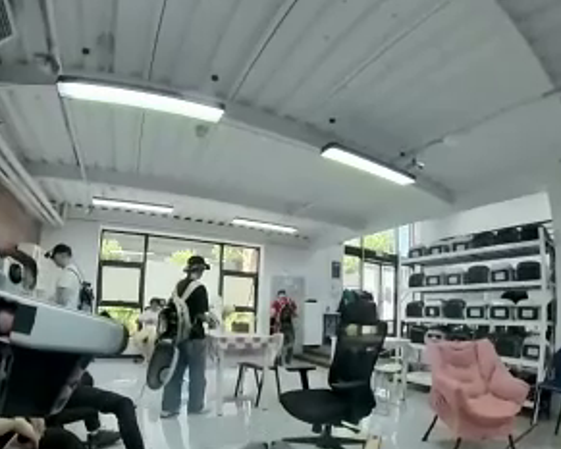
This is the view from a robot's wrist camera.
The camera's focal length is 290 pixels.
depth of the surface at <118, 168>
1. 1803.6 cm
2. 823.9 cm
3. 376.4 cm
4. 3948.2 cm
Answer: 3.
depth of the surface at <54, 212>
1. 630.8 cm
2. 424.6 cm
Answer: 2.
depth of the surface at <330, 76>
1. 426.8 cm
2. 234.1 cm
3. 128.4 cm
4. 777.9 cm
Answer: 2.
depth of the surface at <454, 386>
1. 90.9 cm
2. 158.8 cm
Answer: 2.
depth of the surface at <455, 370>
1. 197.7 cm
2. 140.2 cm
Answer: 1.
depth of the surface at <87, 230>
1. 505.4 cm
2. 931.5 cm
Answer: 1.
